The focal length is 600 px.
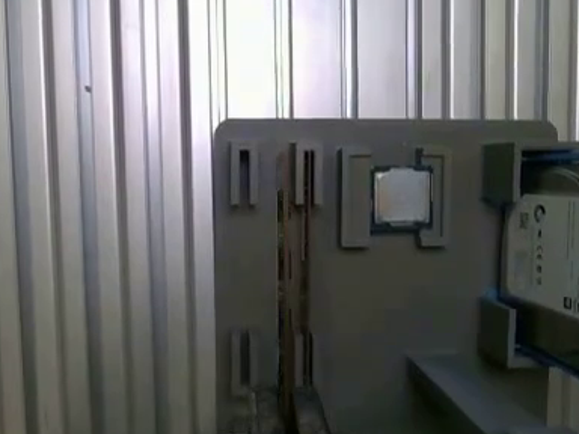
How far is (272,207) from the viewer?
0.348 meters

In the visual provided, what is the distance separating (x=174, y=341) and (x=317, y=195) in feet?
0.407

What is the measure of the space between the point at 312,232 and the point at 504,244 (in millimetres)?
112

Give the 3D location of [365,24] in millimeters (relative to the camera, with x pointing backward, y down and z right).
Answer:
(-357, -114, 44)

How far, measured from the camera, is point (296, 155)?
331 mm

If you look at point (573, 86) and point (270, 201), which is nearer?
point (270, 201)

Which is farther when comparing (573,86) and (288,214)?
(573,86)

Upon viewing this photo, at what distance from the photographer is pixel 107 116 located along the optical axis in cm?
34.3

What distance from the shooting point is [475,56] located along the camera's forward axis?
0.367 meters

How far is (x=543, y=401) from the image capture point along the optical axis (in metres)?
0.384

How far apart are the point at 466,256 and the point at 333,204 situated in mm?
87

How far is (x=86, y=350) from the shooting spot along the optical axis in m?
0.350

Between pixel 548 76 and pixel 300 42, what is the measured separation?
0.153 metres

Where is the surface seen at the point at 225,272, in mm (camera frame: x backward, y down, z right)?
(-349, 32, -38)

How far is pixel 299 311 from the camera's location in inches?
13.76

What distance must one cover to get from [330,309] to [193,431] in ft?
0.372

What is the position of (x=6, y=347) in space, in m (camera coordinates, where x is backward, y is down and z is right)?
(-0.344, 0.079, -0.170)

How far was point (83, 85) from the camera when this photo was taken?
34.1 centimetres

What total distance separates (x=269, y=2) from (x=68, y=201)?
166 millimetres

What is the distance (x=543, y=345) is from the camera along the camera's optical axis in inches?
12.69
